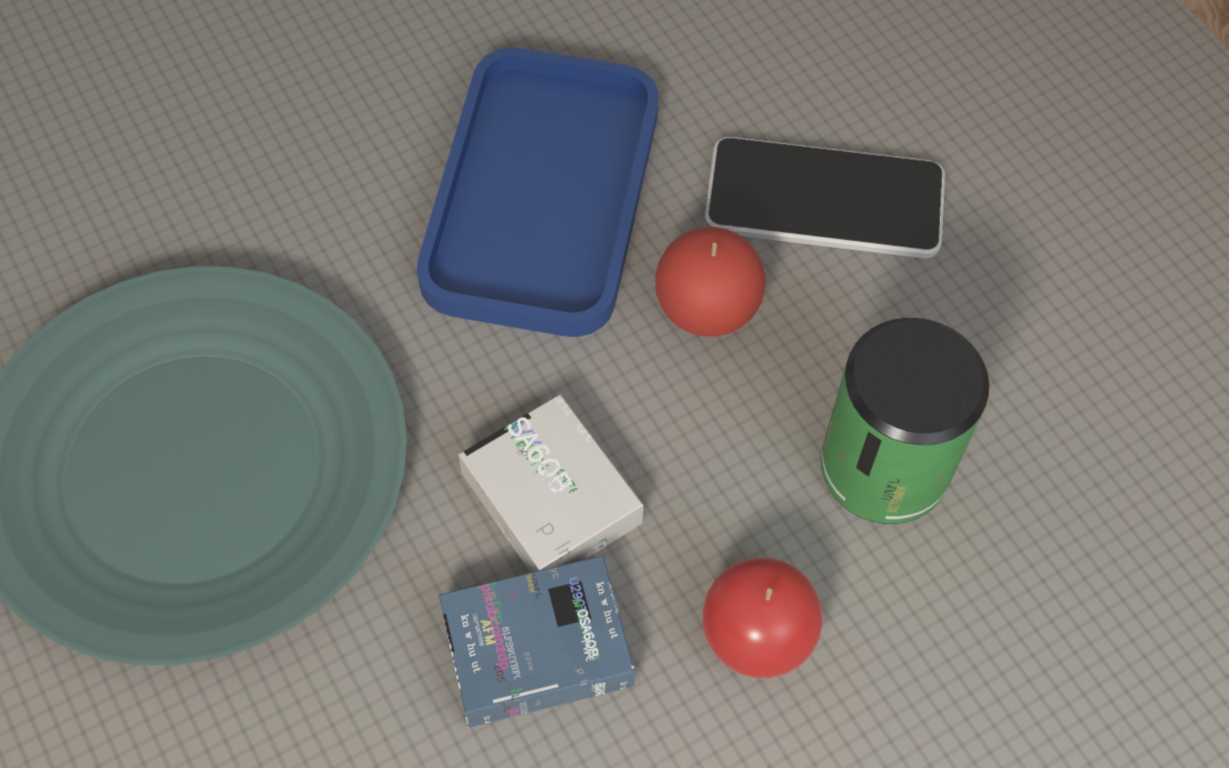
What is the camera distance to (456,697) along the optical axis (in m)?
0.858

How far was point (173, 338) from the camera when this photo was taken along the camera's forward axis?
3.114 ft

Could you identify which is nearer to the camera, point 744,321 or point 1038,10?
point 744,321

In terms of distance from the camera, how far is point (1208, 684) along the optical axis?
86.6 cm

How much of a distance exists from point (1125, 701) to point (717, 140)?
41.6 centimetres

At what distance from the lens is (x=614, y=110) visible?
3.403 ft

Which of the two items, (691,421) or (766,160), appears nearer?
(691,421)

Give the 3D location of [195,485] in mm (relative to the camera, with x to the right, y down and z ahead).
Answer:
(-236, 57, 909)

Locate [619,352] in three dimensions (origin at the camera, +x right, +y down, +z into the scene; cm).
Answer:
(0.3, -1.8, 95.7)

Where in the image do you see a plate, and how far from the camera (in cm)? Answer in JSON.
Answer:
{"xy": [192, 465], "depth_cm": 91.5}

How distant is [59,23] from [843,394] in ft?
1.939

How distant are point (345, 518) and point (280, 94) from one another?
31.0cm

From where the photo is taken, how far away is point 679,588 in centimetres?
88.8

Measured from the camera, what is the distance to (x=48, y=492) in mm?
903

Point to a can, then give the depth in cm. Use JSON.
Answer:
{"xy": [903, 419], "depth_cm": 81.5}

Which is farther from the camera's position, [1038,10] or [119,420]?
[1038,10]

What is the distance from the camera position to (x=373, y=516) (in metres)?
0.886

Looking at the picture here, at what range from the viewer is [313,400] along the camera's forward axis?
0.933m

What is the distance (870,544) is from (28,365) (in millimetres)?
490
